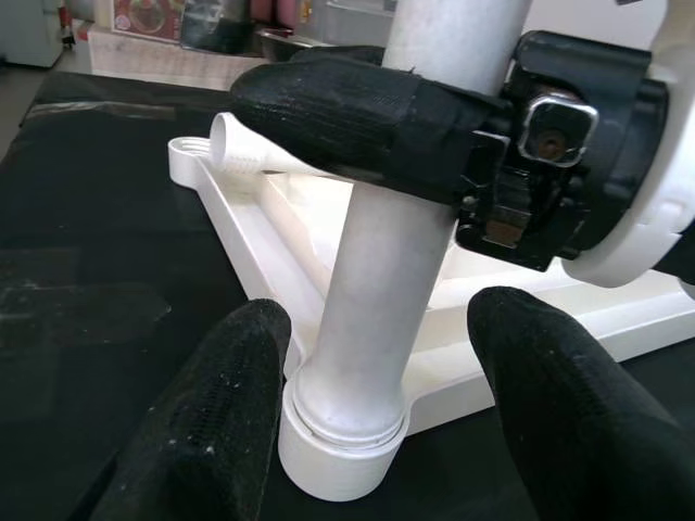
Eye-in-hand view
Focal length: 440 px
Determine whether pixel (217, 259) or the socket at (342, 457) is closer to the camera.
It's the socket at (342, 457).
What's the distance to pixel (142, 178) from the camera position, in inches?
Pixel (142, 178) sits about 15.3 inches away.
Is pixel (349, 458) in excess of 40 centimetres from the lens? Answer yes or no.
no
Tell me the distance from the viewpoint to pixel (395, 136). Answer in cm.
Approximately 9.0 centimetres.
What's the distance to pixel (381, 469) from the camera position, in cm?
17.8 centimetres.
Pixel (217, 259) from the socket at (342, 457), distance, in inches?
Roughly 7.2 inches.
